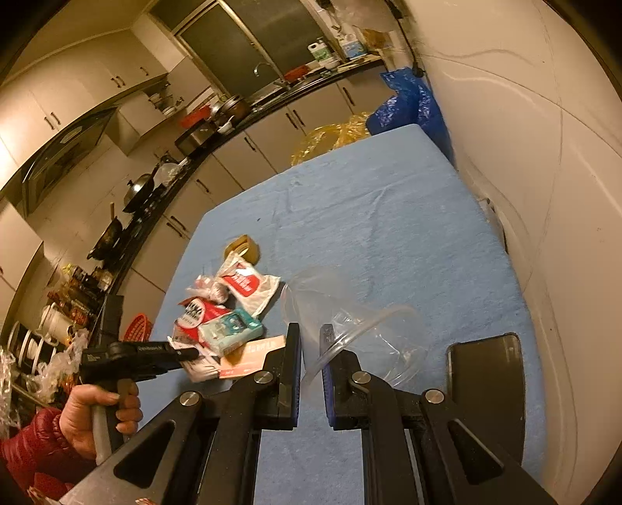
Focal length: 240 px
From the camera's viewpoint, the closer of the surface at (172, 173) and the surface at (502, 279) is the surface at (502, 279).
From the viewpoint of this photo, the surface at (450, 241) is twenty-five centimetres away.
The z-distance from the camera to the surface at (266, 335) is thirty-one centimetres.
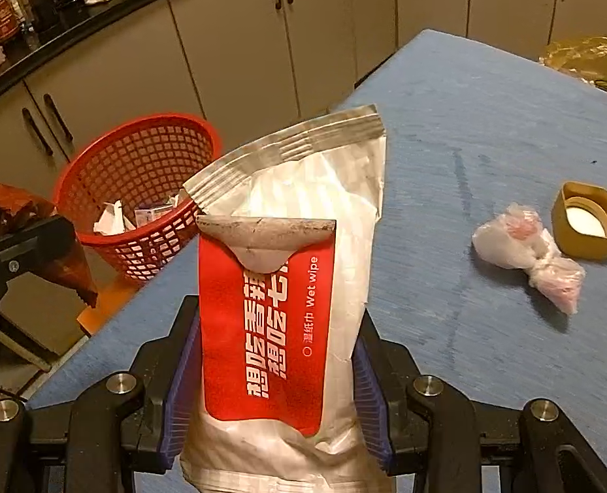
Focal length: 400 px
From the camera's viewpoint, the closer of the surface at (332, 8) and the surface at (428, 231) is the surface at (428, 231).
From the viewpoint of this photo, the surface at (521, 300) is twenty-eight centimetres away.
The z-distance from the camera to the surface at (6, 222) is fourteen centimetres.
